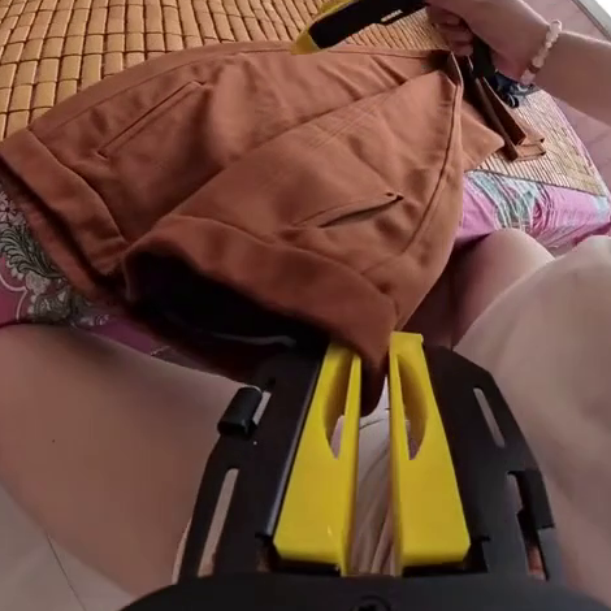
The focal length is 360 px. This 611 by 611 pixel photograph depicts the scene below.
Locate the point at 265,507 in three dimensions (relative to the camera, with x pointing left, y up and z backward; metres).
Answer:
(0.009, -0.040, -0.067)

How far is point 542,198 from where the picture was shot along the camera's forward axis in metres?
0.62

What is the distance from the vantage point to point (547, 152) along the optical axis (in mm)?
741

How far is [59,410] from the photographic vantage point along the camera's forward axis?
0.715 feet

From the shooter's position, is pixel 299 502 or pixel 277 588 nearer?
pixel 277 588

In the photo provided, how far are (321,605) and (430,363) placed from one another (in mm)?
72

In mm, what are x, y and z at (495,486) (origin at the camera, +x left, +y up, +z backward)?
(-39, -38, -63)

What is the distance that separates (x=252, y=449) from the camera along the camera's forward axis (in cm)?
8.0

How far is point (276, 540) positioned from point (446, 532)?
0.03m

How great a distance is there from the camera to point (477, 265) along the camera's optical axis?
0.50 m

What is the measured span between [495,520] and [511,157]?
730 mm

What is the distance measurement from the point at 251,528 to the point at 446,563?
0.04 metres

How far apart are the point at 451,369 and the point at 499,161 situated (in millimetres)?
637

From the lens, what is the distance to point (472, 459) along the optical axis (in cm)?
7.0

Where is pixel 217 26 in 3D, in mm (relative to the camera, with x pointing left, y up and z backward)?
(131, 357, -397)

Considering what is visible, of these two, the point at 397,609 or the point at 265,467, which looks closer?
the point at 397,609

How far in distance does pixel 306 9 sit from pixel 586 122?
157.8 cm

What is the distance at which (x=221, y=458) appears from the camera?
79 millimetres

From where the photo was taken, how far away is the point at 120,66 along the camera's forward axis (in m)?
0.31

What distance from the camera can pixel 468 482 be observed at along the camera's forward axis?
6.5 cm
